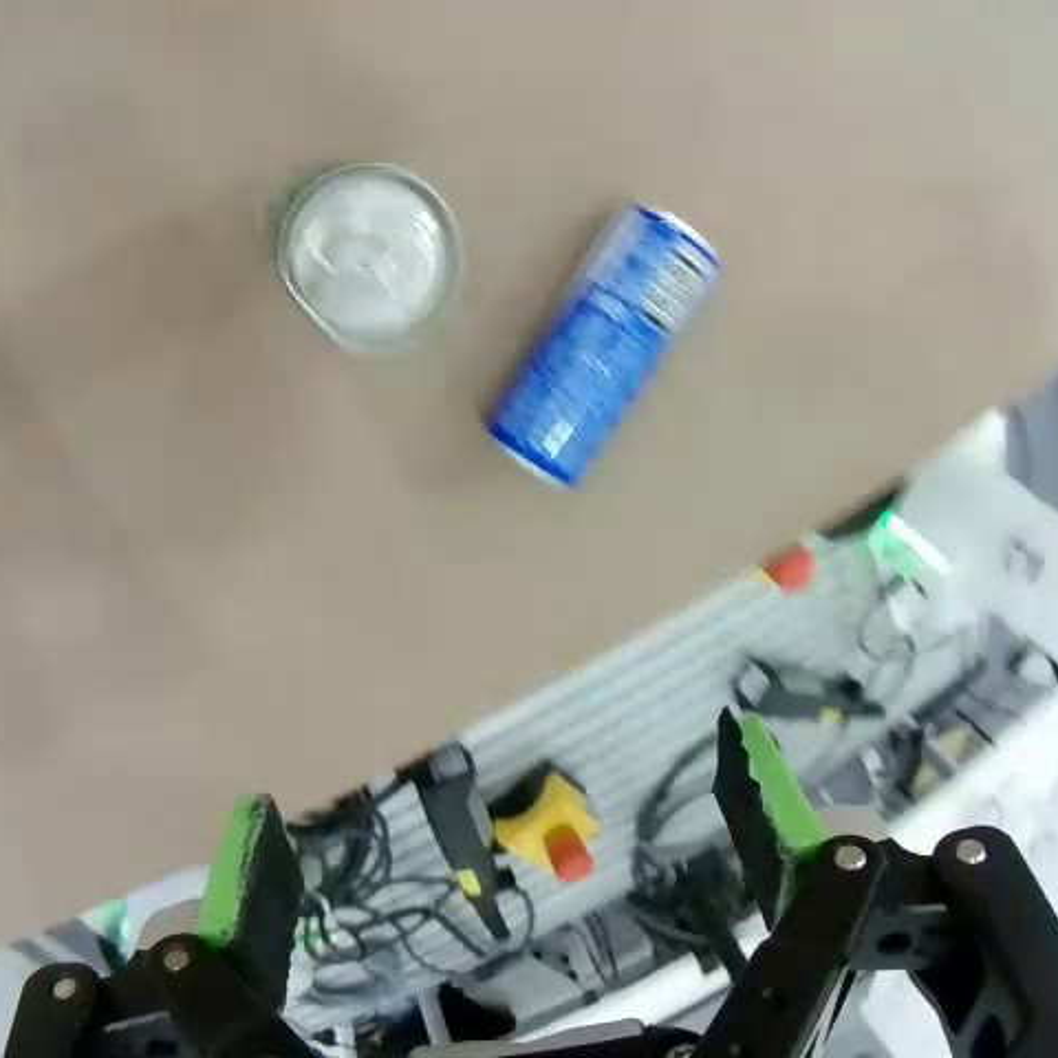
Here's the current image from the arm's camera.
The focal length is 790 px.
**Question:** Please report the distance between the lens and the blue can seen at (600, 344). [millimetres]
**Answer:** roughly 347mm

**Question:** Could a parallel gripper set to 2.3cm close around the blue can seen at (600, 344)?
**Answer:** no

